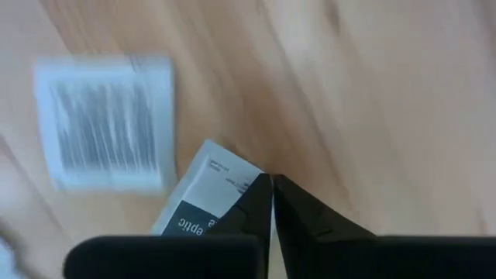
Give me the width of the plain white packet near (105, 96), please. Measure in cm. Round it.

6 cm

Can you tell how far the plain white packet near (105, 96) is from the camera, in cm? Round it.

11 cm

